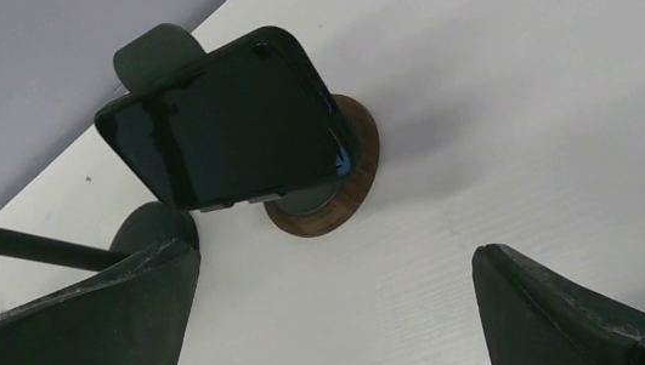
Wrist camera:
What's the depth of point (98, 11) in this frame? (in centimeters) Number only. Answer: 48.8
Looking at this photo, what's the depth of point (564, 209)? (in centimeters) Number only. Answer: 23.1
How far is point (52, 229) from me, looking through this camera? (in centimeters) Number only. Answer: 56.9
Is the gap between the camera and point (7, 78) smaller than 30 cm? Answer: No
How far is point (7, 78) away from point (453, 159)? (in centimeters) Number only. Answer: 47.4
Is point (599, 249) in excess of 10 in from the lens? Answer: No
